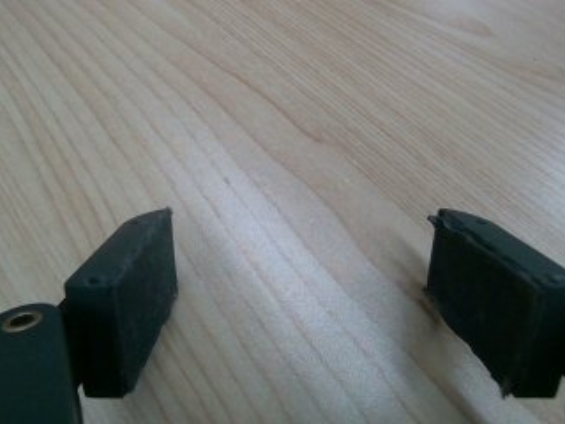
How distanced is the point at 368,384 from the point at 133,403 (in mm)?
56

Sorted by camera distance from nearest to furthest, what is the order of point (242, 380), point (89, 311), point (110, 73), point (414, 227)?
1. point (89, 311)
2. point (242, 380)
3. point (414, 227)
4. point (110, 73)

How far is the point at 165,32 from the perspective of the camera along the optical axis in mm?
157

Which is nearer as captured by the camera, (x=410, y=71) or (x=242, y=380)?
(x=242, y=380)

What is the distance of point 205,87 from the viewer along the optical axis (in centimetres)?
14.2

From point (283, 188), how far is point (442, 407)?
0.072m

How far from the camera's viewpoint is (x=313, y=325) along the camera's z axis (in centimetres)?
10.0

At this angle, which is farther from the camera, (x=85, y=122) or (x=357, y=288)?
(x=85, y=122)

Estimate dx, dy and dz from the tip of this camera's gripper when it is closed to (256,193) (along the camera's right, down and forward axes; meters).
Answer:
(-0.013, -0.012, 0.007)

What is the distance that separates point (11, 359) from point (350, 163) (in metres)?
0.102

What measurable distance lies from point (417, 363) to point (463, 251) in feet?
0.111

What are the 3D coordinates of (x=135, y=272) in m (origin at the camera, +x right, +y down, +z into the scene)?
(-0.026, 0.011, 0.067)

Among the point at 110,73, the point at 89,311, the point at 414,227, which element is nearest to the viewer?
the point at 89,311

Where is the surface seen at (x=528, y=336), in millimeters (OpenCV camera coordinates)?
(40, 20, 63)

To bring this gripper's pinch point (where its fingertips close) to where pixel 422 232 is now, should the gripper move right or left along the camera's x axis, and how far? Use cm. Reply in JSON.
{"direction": "right", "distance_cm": 3.6}

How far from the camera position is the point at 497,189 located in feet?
0.401

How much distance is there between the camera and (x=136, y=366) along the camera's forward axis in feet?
0.223

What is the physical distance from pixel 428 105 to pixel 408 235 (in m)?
0.055

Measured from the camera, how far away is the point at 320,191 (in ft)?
0.395

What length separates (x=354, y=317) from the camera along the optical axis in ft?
0.332

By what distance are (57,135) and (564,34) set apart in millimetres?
203

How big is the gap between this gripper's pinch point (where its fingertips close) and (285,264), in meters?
0.010

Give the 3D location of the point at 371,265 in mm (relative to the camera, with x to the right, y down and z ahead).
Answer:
(25, 15, 108)

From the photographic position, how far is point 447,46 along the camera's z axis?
156mm

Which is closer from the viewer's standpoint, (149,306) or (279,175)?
(149,306)

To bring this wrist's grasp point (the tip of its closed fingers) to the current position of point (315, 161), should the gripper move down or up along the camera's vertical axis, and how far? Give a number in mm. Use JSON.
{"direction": "up", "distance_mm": 23}

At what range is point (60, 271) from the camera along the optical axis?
0.105 meters
